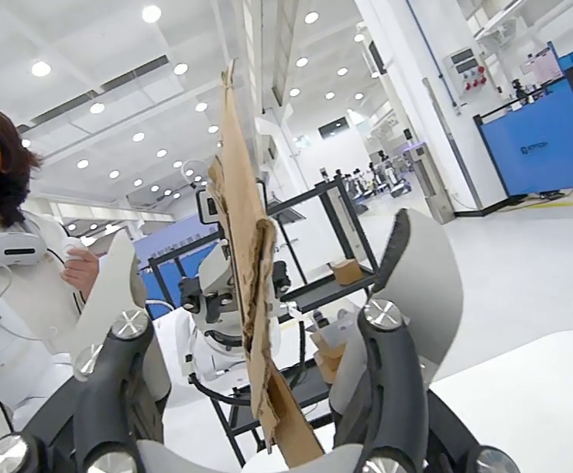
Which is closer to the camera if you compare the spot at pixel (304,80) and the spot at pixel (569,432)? spot at pixel (569,432)
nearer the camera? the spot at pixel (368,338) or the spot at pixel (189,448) spot at pixel (368,338)
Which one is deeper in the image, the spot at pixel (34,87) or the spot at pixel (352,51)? spot at pixel (352,51)
